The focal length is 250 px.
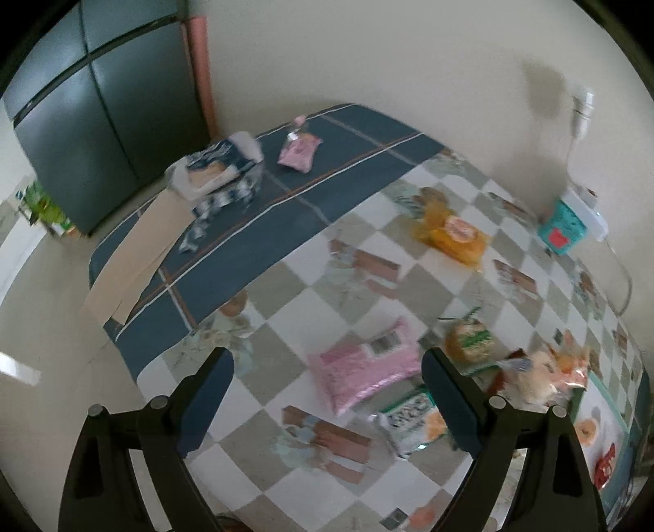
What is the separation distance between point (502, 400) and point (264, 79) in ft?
3.431

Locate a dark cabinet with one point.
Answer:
(94,123)

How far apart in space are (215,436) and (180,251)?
22.2cm

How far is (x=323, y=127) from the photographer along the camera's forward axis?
0.462 m

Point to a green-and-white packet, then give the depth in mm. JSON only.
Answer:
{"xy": [413, 422], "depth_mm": 191}

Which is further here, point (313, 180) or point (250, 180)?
point (313, 180)

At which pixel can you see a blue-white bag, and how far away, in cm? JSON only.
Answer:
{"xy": [217, 172], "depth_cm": 33.0}

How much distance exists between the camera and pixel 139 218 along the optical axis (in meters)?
0.327

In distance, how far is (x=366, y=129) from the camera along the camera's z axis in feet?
1.526

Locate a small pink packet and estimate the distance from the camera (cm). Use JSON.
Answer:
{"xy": [301, 149], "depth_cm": 36.0}

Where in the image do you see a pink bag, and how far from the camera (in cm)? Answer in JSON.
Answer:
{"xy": [364, 368], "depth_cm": 20.7}

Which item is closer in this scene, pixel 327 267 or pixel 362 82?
pixel 327 267

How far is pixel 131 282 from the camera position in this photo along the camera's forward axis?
270mm

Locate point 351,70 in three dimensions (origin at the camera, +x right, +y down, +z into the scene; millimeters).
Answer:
(66, -541, 475)

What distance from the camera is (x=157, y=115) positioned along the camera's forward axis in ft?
2.524

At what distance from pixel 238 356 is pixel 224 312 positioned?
0.053 m

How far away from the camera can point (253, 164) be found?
338mm

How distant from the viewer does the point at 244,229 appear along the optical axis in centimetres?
31.7

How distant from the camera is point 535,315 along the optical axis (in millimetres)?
272

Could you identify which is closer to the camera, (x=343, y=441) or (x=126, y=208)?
(x=343, y=441)

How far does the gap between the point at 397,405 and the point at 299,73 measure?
2.823ft

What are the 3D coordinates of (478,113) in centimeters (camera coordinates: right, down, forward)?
(30.8, -33.8, 35.1)
